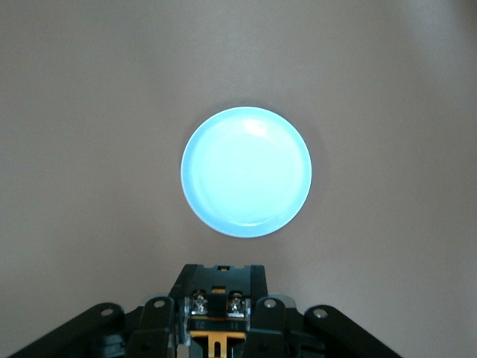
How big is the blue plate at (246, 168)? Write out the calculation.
Real span ≈ 18.7 cm
Opposite edges: (246, 107), (246, 237)
Span in pixels = 237 − 107 = 130 px
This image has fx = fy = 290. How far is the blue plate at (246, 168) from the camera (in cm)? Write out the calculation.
Depth = focal length × real span ÷ span in pixels = 290 × 18.7 ÷ 130 = 41.7 cm
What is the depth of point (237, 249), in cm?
44.1
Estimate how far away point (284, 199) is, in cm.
42.4
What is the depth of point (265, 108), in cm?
42.3
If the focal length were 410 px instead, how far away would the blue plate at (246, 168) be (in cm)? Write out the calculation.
Depth = focal length × real span ÷ span in pixels = 410 × 18.7 ÷ 130 = 59.0 cm
